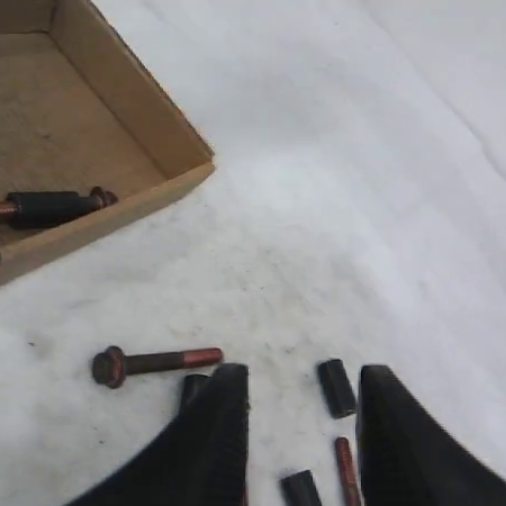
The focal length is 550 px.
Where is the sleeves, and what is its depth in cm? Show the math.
Position in the image: (334, 388)
Edges: (327, 360), (346, 416)
Apparent span = √((346 − 327)² + (416 − 360)²) = 59 px
True span ≈ 3.6 cm
Depth = focal length × true span ÷ apparent span = 550 × 3.6 ÷ 59 = 33.6 cm
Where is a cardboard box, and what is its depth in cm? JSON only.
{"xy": [104, 215], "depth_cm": 27.3}
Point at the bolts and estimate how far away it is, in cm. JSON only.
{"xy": [155, 362], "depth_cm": 28.2}
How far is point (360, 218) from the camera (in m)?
0.488
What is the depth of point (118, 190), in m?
0.338
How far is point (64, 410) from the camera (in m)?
0.253
